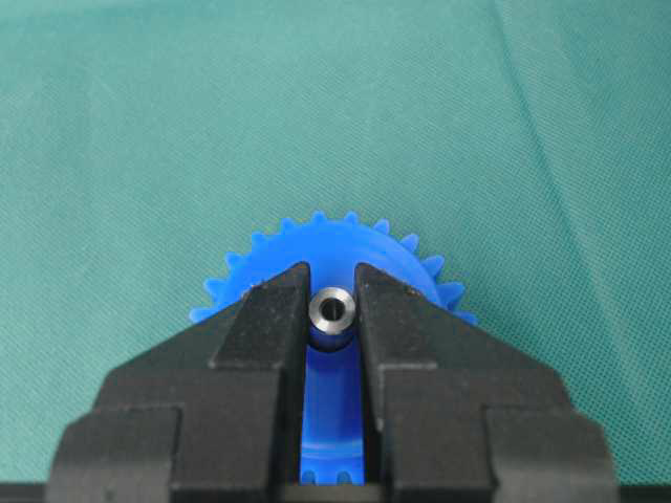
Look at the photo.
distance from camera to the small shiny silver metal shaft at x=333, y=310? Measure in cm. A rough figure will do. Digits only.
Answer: 15
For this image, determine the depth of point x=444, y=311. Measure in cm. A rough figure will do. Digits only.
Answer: 12
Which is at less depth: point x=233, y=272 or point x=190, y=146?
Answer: point x=233, y=272
